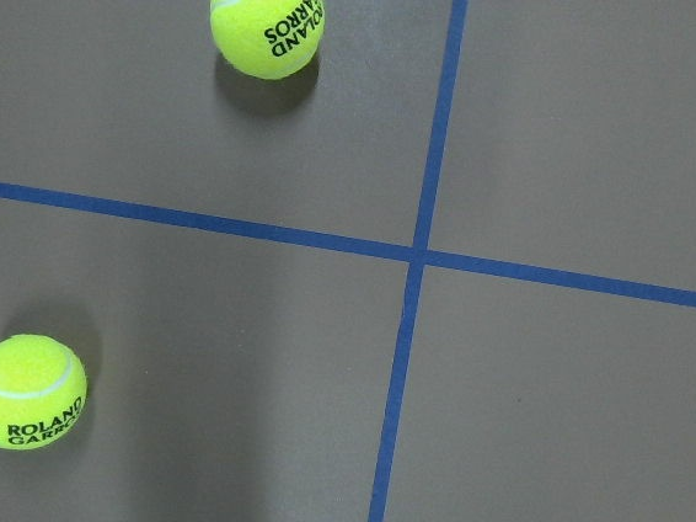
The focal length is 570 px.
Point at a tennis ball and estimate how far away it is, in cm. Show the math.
Position in the image: (23, 387)
Edges: (23, 335), (23, 448)
Span in the image = 448 - 335 = 113 px
Physical span: about 6.5 cm
Distance = focal length * physical span / span in the image = 570 * 6.5 / 113 = 32.8 cm
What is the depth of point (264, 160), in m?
0.378
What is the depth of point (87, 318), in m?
0.379
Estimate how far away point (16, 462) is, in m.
0.380
